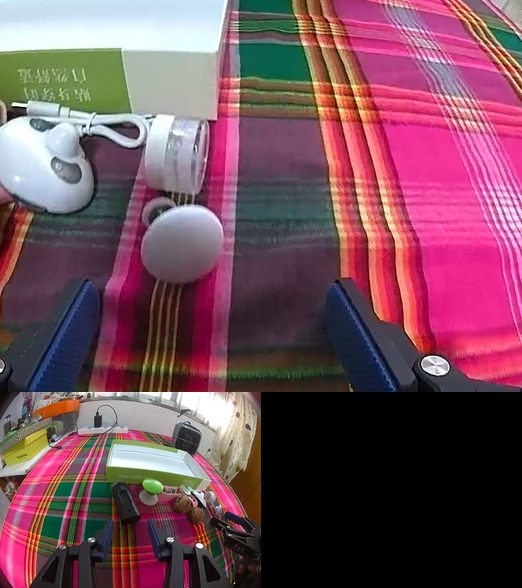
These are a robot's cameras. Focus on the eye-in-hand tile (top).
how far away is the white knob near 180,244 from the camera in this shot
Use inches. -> Its depth is about 4.5 inches.
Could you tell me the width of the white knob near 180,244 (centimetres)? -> It's about 2.5 centimetres across.
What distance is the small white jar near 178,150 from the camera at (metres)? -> It's 0.134 metres away.
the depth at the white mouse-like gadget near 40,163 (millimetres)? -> About 130 millimetres from the camera.
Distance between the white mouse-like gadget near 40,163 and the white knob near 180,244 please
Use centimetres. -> 5.6 centimetres
